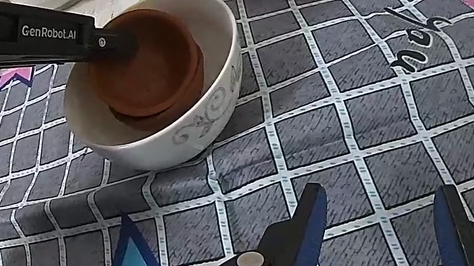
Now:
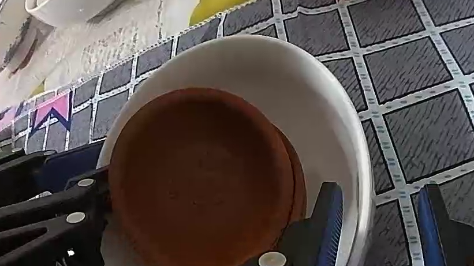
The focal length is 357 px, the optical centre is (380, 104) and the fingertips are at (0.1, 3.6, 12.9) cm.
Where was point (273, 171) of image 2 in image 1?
[187, 55]
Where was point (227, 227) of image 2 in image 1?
[154, 92]
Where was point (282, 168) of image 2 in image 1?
[192, 53]
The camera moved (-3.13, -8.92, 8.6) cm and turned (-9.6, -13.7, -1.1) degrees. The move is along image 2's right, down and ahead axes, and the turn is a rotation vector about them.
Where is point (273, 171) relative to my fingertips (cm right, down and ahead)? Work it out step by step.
Same point in image 1: (187, 55)
Lens distortion: significant, but it mostly cancels in the depth
Without the rotation = (187, 55) rotated by (9.6, 13.7, 1.1) degrees = (283, -3)
Shift in y = -3 - 171 = -174 px
Pixels from centre = -3 - 104 = -107 px
Depth = (focal length * move down - pixels from centre * move ahead) / shift = (357 * (-8.92) - (-107) * 8.6) / (-174) = (-3184.44 - (-920.2)) / (-174) = -2264.24 / (-174) = 13.0 cm
Right of the camera: about -4.1 cm
Down from the camera: about 2.5 cm
Offset = (right, down, depth) - fingertips = (-4.1, 2.5, 13.0) - (0.1, 3.6, 12.9) = (-4.2, -1.1, 0.1) cm
Between the fingers? maybe
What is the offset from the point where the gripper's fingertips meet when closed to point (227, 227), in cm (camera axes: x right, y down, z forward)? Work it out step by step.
Same point in image 1: (154, 92)
Lens distortion: too large to triangulate
Depth by eye: about 11.8 cm
Right of the camera: about -5.7 cm
Down from the camera: about 4.6 cm
Offset = (right, down, depth) - fingertips = (-5.7, 4.6, 11.8) - (0.1, 3.6, 12.9) = (-5.8, 1.0, -1.1) cm
Between the fingers? no
